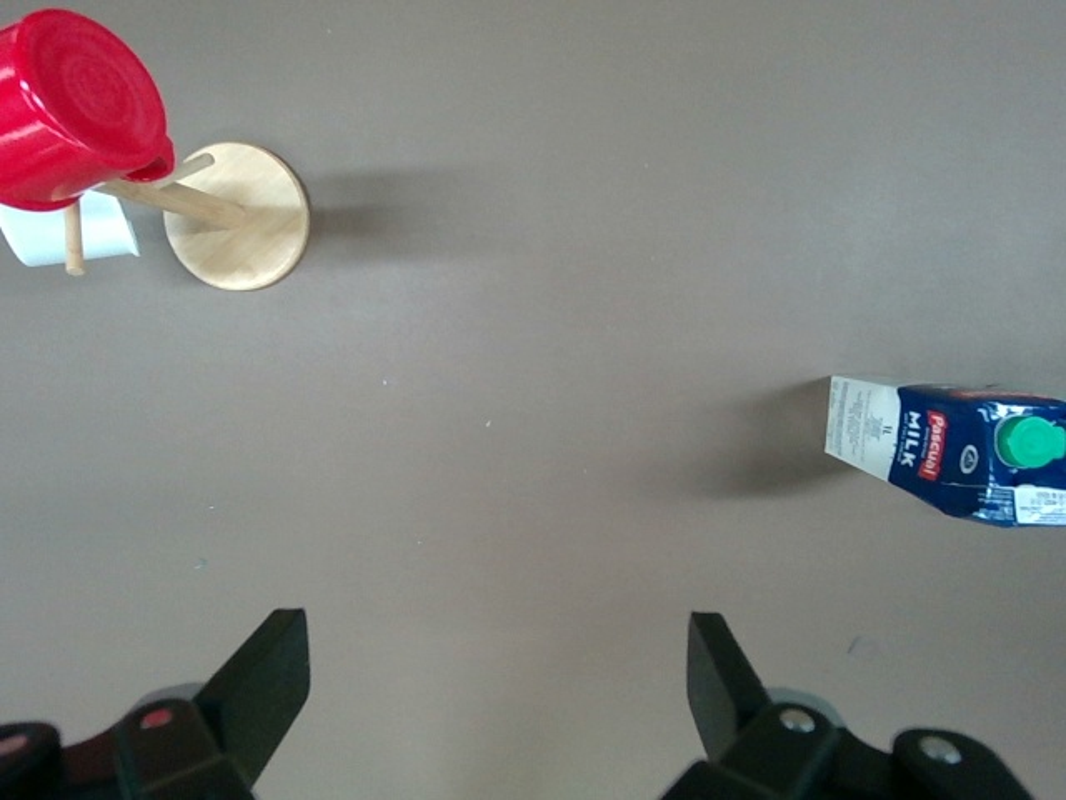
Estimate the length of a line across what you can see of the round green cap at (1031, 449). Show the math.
Actual size ~ 3.0 cm
Opposite edges: (1031, 417), (1031, 467)
Size in pixels = 467 - 417 = 50 px
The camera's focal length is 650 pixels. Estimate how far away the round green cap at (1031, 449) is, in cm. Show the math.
Distance = focal length * actual size / size in pixels = 650 * 3.0 / 50 = 39.0 cm
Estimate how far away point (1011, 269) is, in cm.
55.8
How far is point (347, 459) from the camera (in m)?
0.593
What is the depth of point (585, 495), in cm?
59.4
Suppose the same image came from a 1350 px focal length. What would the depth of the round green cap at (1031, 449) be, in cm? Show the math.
Distance = focal length * actual size / size in pixels = 1350 * 3.0 / 50 = 81.0 cm
